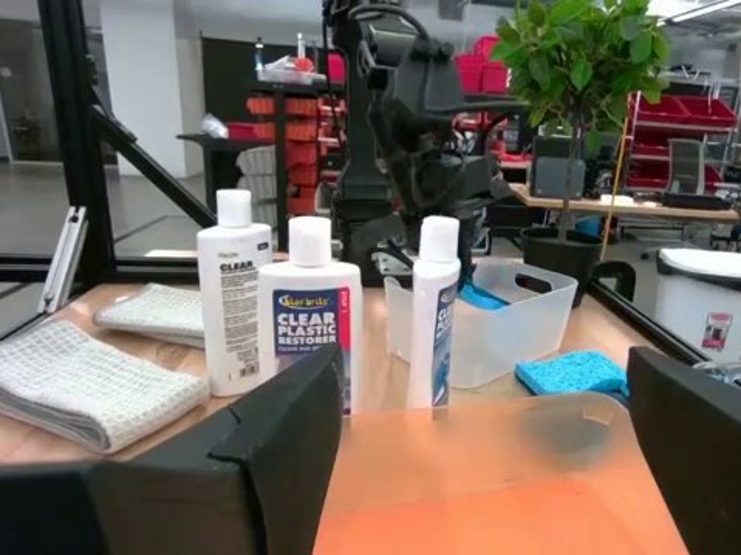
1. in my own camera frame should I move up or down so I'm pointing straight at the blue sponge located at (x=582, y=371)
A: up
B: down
B
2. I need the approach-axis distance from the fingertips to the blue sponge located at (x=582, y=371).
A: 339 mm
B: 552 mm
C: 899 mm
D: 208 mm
A
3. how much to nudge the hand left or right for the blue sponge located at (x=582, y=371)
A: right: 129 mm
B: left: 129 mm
A
